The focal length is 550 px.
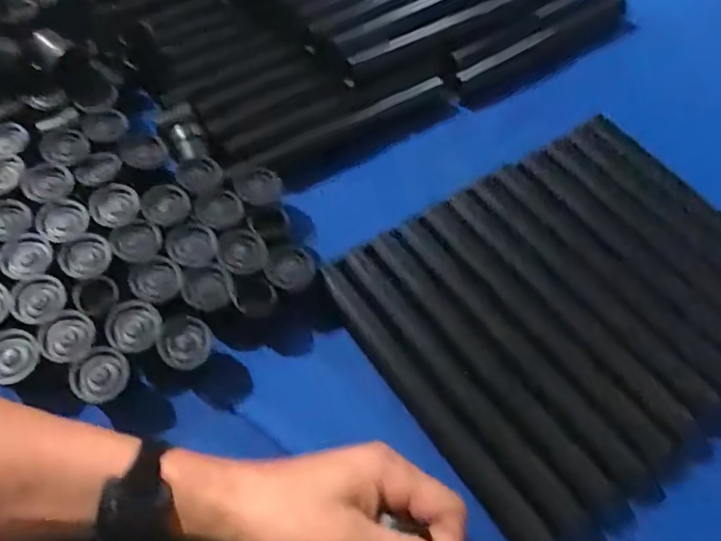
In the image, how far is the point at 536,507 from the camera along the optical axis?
35.3 cm

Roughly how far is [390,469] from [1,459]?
0.663 feet

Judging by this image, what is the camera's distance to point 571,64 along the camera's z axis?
57.1cm

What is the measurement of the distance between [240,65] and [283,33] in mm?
52

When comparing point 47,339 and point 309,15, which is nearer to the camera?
point 47,339

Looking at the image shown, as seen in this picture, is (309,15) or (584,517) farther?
(309,15)

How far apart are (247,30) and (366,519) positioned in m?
0.455

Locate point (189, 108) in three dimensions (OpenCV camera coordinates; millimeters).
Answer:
(-146, -138, 449)

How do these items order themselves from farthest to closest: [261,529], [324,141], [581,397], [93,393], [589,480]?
[324,141] > [581,397] > [589,480] > [93,393] > [261,529]

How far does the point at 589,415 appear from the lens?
1.326 ft

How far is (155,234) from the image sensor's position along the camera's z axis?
1.256 feet

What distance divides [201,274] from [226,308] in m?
0.032

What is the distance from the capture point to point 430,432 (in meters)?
0.372

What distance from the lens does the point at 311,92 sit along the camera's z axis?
49.3 cm

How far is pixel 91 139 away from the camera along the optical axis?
0.419 metres

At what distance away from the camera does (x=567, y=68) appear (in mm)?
570

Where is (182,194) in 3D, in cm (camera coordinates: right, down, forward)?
(-13.8, -5.8, 40.7)

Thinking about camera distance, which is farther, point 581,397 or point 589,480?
point 581,397

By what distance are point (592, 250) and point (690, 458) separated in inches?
6.31

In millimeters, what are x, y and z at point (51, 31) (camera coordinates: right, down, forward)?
(-257, -199, 425)

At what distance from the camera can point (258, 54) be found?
20.21 inches

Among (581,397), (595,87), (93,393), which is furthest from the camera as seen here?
(595,87)

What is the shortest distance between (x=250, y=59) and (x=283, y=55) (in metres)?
0.032
